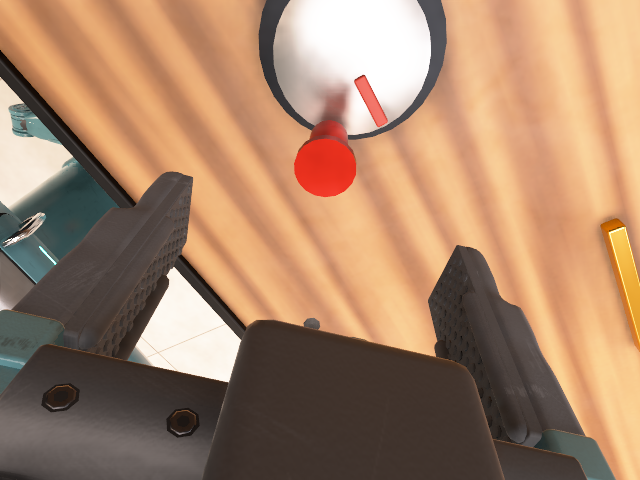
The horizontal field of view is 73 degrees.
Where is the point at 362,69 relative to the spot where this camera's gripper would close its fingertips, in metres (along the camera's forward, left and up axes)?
(0.047, -0.021, 0.082)

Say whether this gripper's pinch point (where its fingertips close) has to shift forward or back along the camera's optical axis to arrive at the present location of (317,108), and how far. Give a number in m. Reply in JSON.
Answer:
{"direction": "forward", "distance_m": 0.061}

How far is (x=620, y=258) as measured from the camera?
29.7cm

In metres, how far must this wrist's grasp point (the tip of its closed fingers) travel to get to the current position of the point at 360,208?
0.149

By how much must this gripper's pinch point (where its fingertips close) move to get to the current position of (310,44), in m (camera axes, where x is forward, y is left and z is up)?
(0.042, 0.004, 0.092)

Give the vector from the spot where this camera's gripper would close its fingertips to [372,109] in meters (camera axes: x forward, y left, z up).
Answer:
(0.053, -0.026, 0.065)

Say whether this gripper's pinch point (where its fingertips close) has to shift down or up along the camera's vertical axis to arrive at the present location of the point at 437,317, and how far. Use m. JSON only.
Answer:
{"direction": "down", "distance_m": 0.027}

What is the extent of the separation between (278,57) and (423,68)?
7.0cm

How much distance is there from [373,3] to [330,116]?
2.14 inches

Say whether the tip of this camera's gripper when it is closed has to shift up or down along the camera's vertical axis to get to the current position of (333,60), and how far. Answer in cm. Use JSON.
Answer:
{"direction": "up", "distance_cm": 8.6}

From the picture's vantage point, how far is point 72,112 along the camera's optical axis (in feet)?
0.911

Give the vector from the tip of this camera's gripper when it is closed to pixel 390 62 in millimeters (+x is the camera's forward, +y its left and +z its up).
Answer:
(44, -33, 85)

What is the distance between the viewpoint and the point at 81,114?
0.278 meters

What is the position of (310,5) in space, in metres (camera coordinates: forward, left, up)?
(0.195, 0.004, 0.106)

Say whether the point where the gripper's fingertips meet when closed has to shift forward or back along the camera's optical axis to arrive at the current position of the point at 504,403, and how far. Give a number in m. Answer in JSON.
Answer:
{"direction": "back", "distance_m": 0.059}

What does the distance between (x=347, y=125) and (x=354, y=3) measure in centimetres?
5.6

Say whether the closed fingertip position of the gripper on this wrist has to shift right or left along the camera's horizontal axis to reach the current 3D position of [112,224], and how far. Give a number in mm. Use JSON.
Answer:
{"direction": "left", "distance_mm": 54}

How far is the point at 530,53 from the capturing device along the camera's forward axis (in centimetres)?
24.2

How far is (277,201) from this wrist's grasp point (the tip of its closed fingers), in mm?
151

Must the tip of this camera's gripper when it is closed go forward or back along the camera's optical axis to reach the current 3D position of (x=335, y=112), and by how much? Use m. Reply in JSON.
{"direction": "forward", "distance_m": 0.061}
